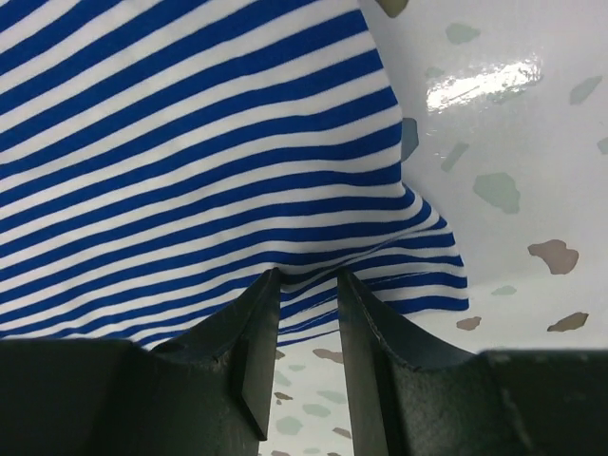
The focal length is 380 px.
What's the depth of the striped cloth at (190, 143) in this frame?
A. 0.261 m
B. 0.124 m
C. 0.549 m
B.
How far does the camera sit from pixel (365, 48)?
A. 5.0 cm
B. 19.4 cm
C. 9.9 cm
C.
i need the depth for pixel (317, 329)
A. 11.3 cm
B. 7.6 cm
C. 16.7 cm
C.
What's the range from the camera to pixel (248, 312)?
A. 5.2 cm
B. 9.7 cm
B.
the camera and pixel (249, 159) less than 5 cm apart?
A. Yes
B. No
B.
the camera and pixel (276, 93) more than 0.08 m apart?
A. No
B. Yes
B.
